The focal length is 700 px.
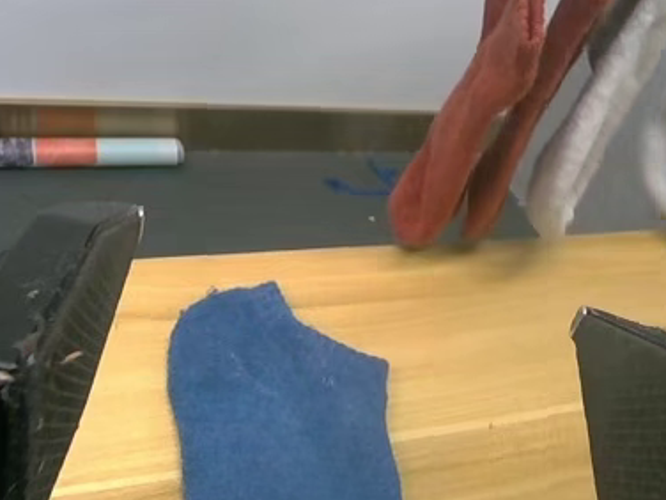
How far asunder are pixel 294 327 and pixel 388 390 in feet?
0.159

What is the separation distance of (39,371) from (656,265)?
0.348 metres

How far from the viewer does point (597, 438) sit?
100 millimetres

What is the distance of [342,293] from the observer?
1.075ft

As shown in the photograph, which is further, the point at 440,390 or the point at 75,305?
the point at 440,390

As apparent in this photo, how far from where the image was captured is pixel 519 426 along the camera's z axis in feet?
0.941

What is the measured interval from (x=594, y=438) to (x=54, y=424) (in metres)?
0.074

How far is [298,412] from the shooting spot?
280mm

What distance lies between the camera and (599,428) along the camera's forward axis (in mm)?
100

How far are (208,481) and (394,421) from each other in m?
0.077

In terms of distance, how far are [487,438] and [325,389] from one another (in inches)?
2.68

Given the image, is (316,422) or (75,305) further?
(316,422)

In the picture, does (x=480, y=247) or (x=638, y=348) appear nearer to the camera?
(x=638, y=348)

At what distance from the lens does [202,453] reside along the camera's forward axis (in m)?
0.270

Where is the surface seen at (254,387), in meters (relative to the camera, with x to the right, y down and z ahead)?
(-0.033, 0.056, 0.287)

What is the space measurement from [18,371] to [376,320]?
262 mm

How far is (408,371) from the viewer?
302 mm

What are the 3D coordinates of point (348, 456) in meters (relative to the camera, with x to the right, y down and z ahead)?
(0.005, 0.079, 0.269)

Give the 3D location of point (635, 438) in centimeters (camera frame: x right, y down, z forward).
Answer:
(3.8, 2.4, 9.0)

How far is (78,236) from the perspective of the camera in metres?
0.079

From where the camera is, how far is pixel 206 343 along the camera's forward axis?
302 mm
